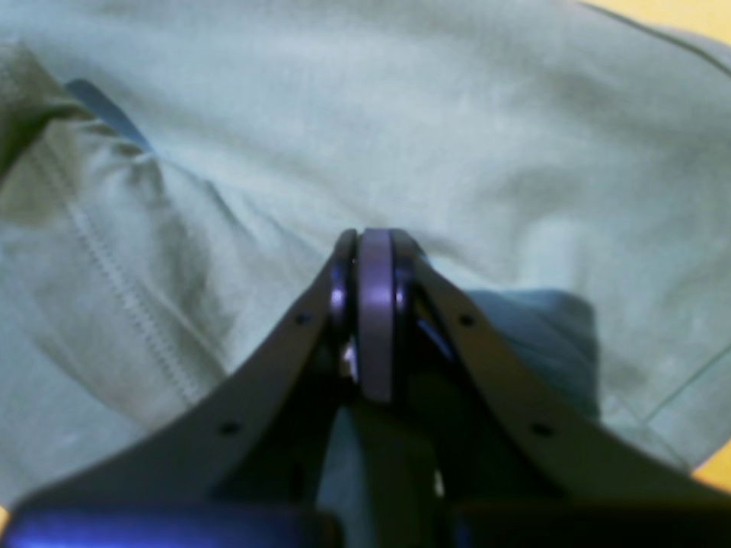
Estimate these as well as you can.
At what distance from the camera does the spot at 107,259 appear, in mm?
119
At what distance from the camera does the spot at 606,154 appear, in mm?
125
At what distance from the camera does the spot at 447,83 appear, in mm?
130
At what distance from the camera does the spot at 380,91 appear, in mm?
133
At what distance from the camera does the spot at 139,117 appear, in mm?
136
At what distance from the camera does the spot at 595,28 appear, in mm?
120
